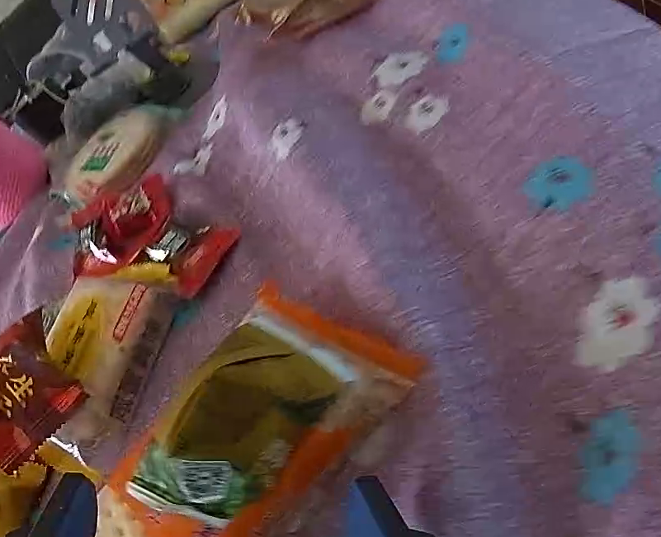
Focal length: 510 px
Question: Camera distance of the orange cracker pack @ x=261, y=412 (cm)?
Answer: approximately 12.8 cm

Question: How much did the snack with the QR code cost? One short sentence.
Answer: I can't tell its price from the photo.

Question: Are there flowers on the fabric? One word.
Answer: Yes

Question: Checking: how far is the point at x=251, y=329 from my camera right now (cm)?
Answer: approximately 14.7 cm

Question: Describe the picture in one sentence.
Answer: Several packaged snacks in orange, red, yellow and clear wrappers lie on a pinkish-purple cloth with white and blue flowers, with a few other items at the upper left.

